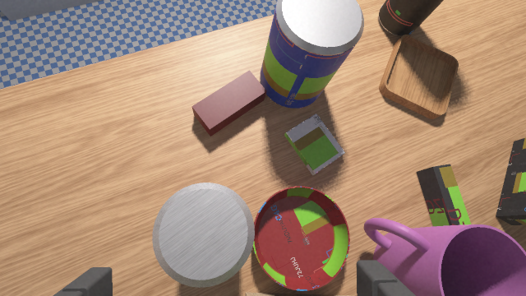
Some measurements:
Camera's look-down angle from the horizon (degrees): 72
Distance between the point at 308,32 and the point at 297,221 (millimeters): 174
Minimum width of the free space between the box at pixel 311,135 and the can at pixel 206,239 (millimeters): 90
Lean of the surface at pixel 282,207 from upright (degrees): 90
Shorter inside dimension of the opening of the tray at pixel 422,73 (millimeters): 76
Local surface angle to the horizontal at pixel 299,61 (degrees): 90
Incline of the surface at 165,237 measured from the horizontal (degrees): 0
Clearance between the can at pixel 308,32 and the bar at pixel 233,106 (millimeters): 5
